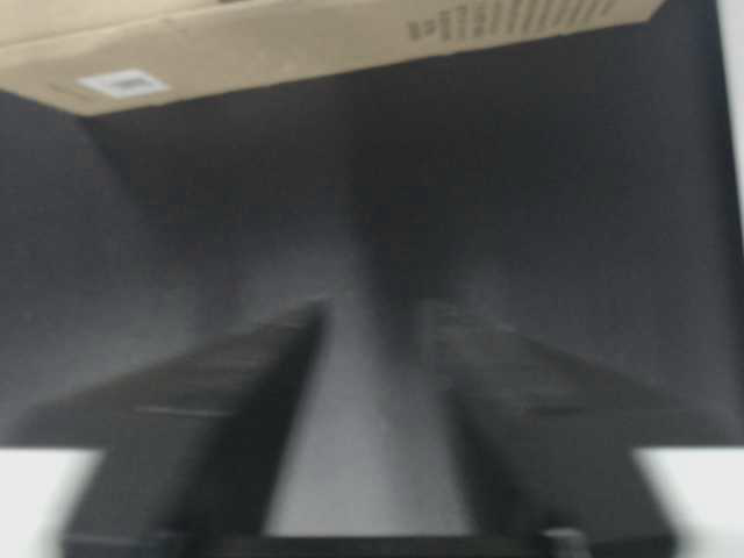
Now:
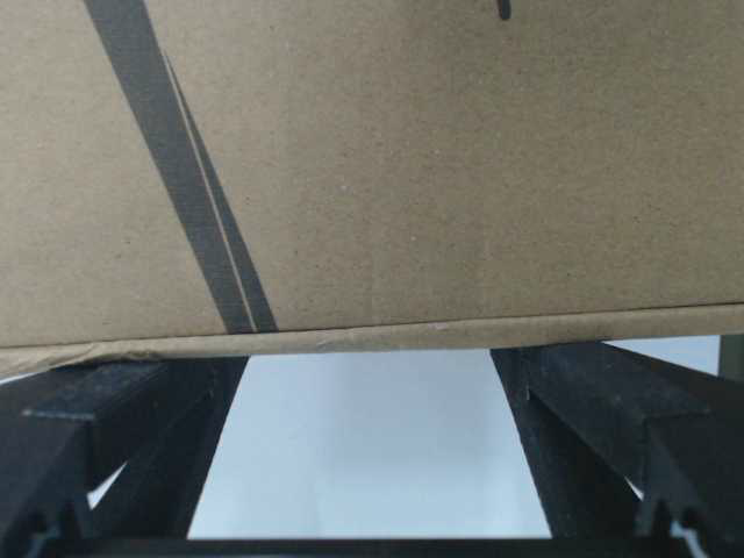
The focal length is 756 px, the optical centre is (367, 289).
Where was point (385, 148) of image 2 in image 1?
out of view
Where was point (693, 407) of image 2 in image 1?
on the gripper
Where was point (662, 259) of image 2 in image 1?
out of view
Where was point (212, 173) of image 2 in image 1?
out of view
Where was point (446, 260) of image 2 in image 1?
out of view
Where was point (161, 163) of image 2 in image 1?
out of view
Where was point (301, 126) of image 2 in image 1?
out of view
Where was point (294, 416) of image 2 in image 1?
out of view
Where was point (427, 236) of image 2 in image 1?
out of view
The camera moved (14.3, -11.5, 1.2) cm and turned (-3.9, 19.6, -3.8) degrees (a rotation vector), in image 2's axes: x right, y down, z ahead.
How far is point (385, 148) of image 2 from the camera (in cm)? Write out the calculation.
Same point in image 1: out of view, so can't triangulate
Depth ≈ 10.8 cm
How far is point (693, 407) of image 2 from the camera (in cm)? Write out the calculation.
Same point in image 1: it moves with the camera, so can't triangulate
Depth ≈ 9.2 cm
